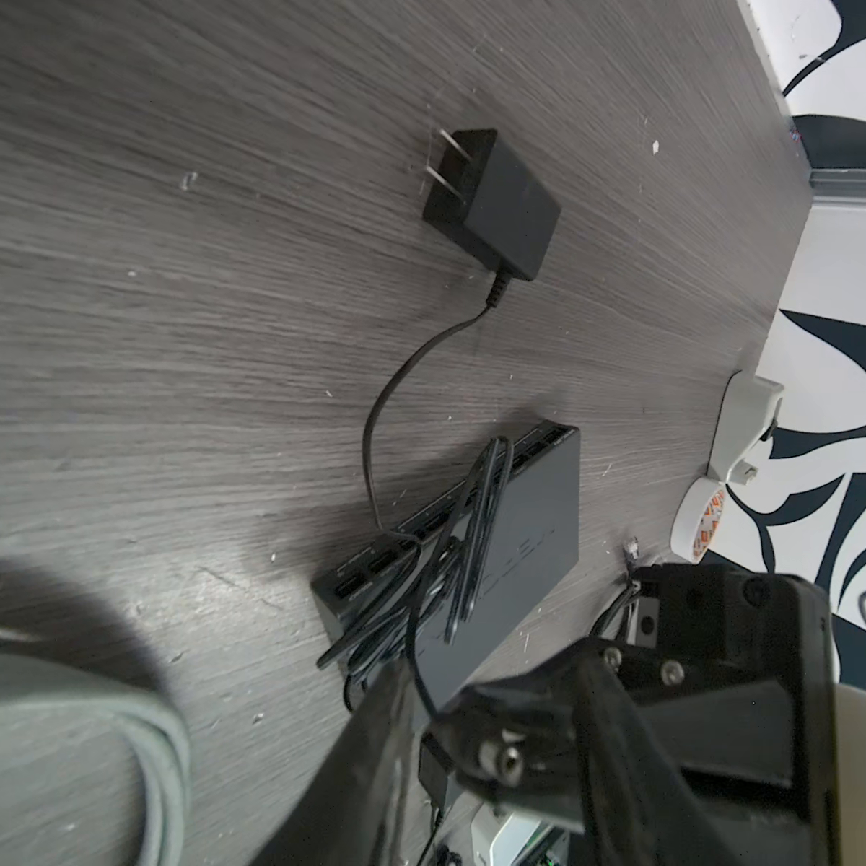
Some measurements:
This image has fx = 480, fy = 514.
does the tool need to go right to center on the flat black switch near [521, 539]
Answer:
yes
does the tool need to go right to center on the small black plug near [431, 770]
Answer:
no
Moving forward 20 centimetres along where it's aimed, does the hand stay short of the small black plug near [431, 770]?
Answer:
no
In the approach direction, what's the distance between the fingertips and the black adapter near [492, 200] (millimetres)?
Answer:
~134 millimetres
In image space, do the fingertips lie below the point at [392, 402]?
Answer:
yes
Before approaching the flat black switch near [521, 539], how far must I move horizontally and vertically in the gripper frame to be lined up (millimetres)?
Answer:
21 millimetres to the right / 89 millimetres down
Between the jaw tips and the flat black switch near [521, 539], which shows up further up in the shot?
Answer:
the flat black switch near [521, 539]
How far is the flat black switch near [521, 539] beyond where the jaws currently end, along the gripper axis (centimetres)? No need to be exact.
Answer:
~15 centimetres
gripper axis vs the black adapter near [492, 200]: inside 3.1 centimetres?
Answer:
no
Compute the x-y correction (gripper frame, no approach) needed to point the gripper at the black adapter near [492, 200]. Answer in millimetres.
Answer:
4 millimetres to the right / 74 millimetres up
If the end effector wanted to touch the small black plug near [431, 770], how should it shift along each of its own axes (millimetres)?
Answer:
33 millimetres to the left / 228 millimetres down / 113 millimetres forward
